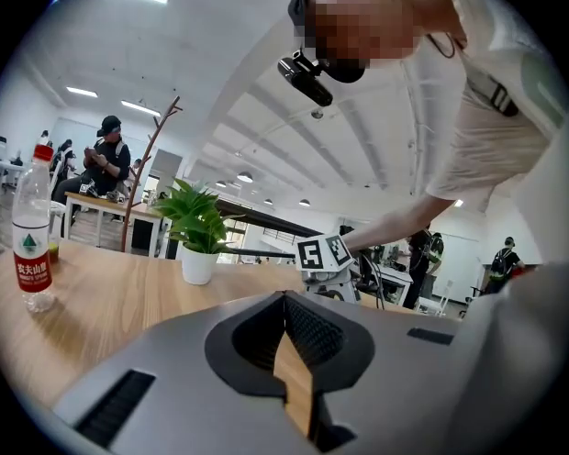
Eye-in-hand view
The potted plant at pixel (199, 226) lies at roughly 0.290 m from the camera.
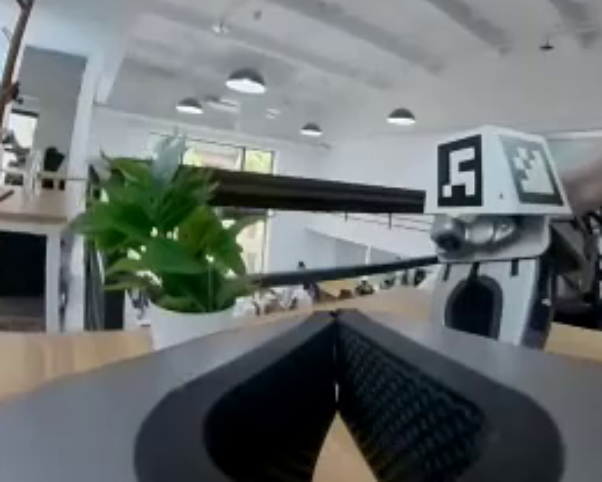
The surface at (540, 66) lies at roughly 4.571 m from the camera.
